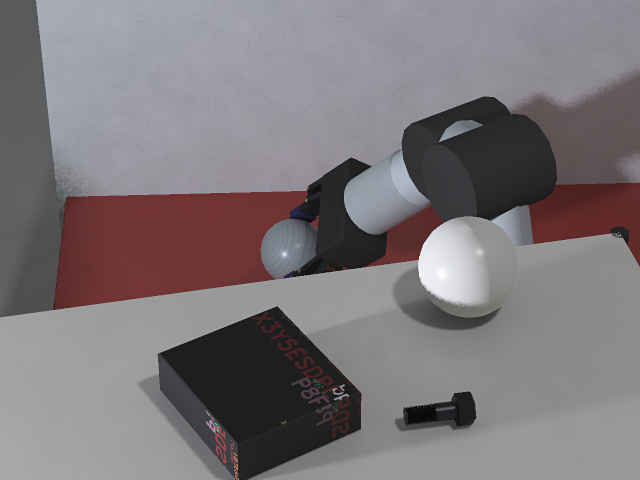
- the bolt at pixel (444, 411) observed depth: 0.97 metres.
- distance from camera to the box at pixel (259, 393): 0.96 metres.
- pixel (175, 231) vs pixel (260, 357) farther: Pixel (175, 231).
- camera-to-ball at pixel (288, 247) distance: 1.85 metres.
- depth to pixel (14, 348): 1.03 metres.
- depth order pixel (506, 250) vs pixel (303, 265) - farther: Pixel (303, 265).
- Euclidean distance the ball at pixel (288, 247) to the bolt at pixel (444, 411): 0.89 metres.
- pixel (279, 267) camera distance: 1.86 metres.
